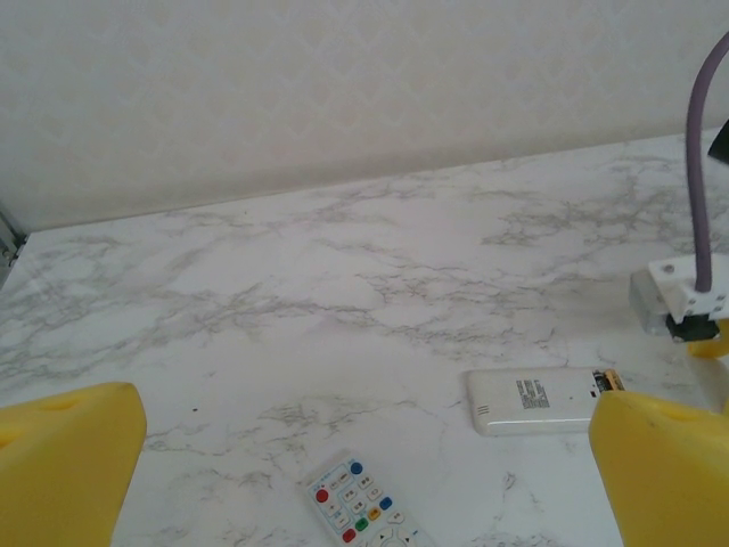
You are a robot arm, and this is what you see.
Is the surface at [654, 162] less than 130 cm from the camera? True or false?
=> true
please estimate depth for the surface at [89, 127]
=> approximately 53.1 cm
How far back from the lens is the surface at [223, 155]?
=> approximately 58.7 cm
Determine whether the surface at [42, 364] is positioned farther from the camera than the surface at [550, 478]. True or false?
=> true
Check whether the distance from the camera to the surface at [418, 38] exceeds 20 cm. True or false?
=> true
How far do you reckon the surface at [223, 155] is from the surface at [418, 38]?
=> approximately 28.6 cm
